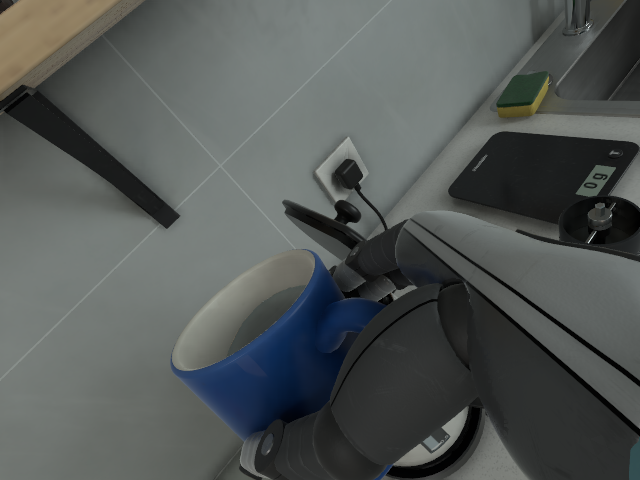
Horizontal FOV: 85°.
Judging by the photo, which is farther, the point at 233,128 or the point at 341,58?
the point at 341,58

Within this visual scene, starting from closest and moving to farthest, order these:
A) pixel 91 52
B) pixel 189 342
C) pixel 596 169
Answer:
pixel 189 342 < pixel 91 52 < pixel 596 169

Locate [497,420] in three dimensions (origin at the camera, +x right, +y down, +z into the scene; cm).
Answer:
(3.3, 3.4, 6.5)

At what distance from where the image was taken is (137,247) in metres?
0.436

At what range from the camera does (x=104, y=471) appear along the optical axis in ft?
1.664

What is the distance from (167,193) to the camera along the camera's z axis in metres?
0.436

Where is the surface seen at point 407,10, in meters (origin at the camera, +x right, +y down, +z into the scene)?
(0.141, -0.369, 0.560)

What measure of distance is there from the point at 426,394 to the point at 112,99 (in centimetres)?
42.6

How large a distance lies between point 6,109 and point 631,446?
31.3 cm

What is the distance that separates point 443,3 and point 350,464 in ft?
2.364

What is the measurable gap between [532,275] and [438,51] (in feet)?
2.240

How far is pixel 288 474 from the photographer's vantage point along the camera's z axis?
0.352 ft

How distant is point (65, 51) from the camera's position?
21.1cm

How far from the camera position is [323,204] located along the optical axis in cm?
58.7

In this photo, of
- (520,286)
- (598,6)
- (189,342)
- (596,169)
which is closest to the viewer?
(520,286)

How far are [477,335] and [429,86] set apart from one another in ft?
2.202

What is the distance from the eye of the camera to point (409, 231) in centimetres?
12.4

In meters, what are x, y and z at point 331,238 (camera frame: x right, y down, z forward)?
(0.008, -0.001, 0.248)

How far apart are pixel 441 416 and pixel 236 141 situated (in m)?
0.445

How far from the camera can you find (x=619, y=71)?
79.8 cm

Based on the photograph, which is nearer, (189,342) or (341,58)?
(189,342)

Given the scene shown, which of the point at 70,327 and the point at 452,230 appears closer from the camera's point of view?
the point at 452,230

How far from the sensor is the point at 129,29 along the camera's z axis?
0.363 meters
